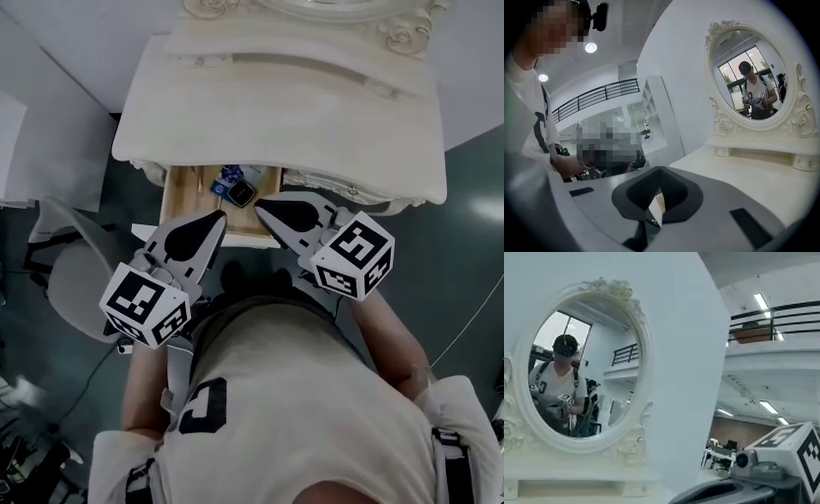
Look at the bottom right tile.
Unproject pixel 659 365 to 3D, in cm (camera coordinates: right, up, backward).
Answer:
(-1.4, 6.2, -85.7)

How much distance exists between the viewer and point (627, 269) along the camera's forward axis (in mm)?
765

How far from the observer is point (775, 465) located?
14.9 cm

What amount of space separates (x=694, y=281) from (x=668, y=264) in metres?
0.23

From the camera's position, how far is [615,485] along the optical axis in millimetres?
598

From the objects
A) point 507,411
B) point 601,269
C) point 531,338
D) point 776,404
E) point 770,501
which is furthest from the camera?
point 776,404

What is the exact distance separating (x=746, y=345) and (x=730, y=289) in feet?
8.39

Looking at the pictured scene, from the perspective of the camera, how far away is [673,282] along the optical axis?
957 millimetres

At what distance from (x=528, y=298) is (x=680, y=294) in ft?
2.50

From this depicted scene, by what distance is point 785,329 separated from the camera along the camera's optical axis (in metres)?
3.07

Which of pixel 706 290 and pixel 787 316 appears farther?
pixel 787 316

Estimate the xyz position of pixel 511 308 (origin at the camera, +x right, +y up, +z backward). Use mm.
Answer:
(-483, 259, -466)

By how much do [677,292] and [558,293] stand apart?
63.4 centimetres

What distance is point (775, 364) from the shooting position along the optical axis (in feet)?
8.63

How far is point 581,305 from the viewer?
0.64 metres

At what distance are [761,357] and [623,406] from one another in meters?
2.83

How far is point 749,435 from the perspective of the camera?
4.56 metres

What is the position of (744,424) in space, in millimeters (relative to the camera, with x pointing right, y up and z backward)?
(2451, -1268, -4767)

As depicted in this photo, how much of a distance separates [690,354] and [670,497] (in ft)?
2.56

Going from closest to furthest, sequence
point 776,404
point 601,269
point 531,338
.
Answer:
point 531,338 < point 601,269 < point 776,404

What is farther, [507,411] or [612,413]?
[612,413]

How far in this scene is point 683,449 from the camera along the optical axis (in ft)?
3.17

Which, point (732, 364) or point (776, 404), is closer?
point (732, 364)
